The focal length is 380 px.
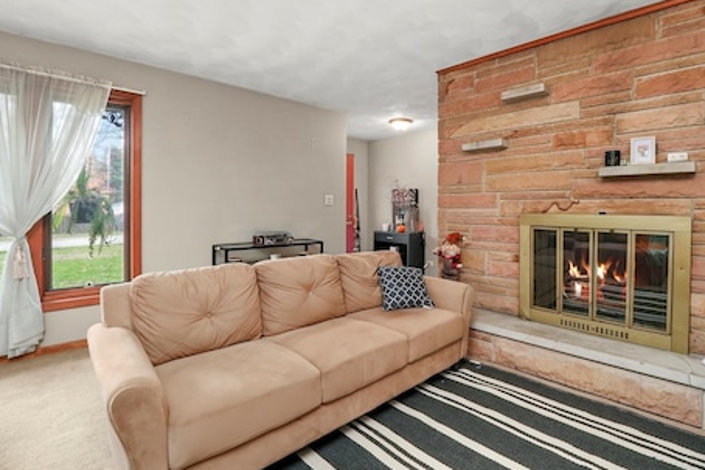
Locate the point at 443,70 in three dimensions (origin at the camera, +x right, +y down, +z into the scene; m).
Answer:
(0.91, -1.63, 3.51)

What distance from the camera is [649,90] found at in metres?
2.26

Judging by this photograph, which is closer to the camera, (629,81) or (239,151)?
(629,81)

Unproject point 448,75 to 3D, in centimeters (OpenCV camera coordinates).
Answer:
(95, -158, 350)

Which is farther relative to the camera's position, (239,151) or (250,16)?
(239,151)

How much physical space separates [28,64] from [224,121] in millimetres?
1517

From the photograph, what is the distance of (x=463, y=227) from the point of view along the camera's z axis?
3.47 metres

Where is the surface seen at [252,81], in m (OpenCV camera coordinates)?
(-1.03, -1.64, 4.02)

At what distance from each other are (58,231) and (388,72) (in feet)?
10.6

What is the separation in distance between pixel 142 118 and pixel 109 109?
0.94 feet

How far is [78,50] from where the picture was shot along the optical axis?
11.0 feet

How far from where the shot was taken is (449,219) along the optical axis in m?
3.58

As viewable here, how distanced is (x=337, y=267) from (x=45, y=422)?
6.14 ft

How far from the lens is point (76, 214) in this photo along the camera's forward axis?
11.8 ft

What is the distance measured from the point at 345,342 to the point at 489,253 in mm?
1699

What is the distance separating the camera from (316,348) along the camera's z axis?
84.1 inches

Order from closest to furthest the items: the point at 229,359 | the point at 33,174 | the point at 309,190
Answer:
the point at 229,359 < the point at 33,174 < the point at 309,190

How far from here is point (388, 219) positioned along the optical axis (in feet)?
23.0

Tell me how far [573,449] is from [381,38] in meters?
2.97

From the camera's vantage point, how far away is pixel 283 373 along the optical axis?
1860 mm

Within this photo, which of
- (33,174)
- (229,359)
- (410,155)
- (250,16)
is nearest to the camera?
(229,359)

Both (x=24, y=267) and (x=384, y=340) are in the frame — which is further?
(x=24, y=267)

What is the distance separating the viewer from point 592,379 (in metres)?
2.33
